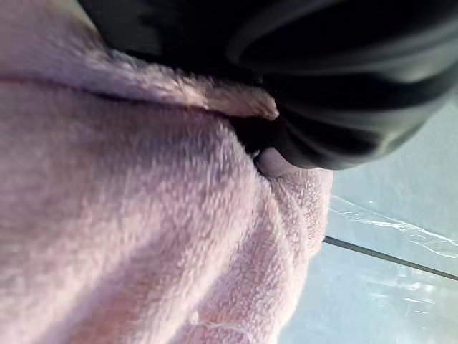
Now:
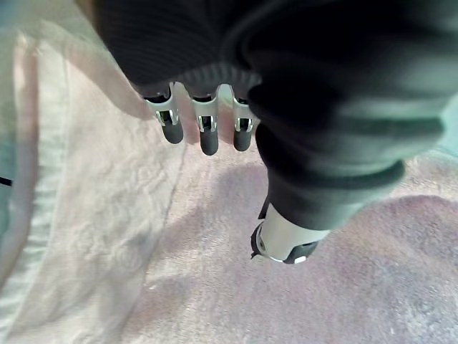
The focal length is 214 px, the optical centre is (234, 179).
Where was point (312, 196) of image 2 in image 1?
on the gripper
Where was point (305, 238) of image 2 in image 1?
on the gripper
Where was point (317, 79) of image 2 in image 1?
on the gripper
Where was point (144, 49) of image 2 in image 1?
on the gripper
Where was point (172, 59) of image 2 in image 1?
on the gripper
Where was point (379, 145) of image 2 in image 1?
moved
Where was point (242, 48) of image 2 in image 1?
on the gripper
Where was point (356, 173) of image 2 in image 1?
moved
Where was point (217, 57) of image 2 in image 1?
on the gripper
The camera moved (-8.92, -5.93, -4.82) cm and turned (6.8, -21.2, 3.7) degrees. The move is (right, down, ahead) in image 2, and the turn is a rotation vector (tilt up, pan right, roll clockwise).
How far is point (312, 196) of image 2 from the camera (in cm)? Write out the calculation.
Same point in image 1: it moves with the camera, so can't triangulate
Estimated depth ≈ 6.1 cm
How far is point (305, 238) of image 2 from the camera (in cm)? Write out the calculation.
Same point in image 1: it moves with the camera, so can't triangulate
Estimated depth ≈ 7.8 cm
